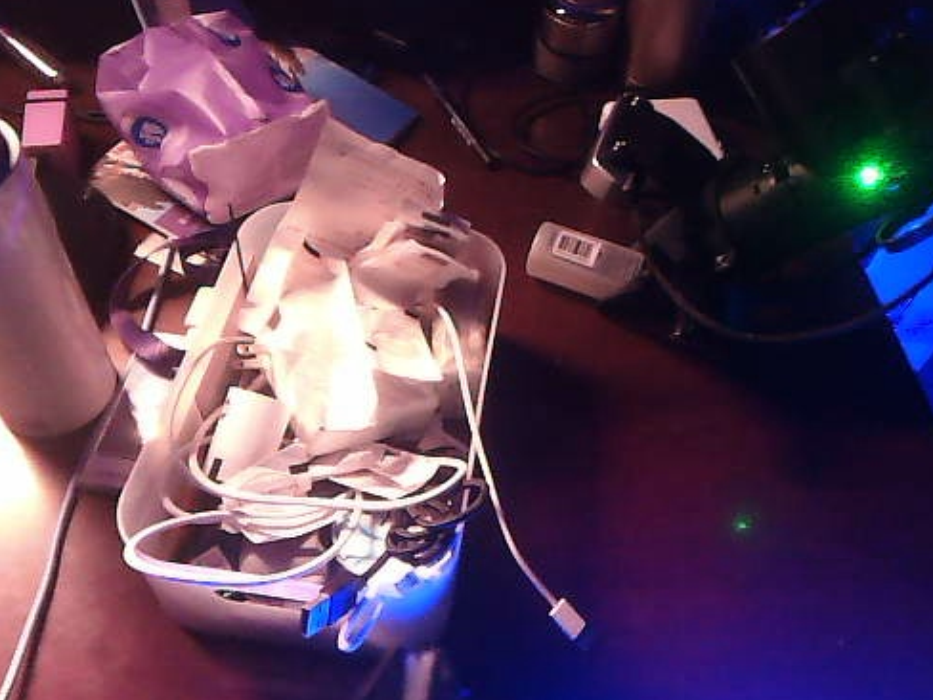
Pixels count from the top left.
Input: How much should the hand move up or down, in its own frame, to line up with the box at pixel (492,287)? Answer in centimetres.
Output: down by 14.8
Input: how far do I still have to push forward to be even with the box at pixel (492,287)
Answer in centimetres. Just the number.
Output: 38.0
